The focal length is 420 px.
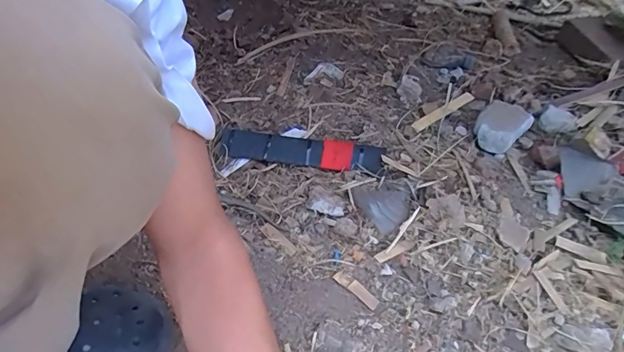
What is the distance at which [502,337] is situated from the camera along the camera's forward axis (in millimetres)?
518

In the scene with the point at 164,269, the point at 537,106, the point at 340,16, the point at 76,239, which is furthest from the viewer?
the point at 340,16

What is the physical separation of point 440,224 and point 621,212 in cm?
30.7

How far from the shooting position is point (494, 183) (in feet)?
2.36

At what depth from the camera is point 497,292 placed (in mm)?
549

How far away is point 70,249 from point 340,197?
0.50m

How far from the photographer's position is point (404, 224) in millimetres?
627

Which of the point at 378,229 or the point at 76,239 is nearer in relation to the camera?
the point at 76,239

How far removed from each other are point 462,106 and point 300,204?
0.44 metres

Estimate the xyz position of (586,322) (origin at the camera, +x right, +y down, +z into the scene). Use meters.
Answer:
(0.340, 0.181, 0.518)

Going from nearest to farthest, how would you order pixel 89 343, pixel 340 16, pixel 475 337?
pixel 89 343, pixel 475 337, pixel 340 16

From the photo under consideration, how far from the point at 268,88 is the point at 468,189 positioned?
1.506ft

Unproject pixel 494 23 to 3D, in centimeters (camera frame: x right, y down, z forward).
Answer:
(48.3, -40.3, 110.6)

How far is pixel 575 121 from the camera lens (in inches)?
32.39

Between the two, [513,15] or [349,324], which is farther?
[513,15]

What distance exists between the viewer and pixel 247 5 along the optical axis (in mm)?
1213

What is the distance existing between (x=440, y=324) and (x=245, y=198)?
0.34 m

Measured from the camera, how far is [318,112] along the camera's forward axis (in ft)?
2.80

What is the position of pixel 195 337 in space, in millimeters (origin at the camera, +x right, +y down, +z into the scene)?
(-101, 140, 364)

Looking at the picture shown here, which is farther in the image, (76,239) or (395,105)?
(395,105)

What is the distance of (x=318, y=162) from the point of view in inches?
28.20

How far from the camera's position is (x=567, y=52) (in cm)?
98.1

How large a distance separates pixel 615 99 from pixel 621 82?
6.3cm
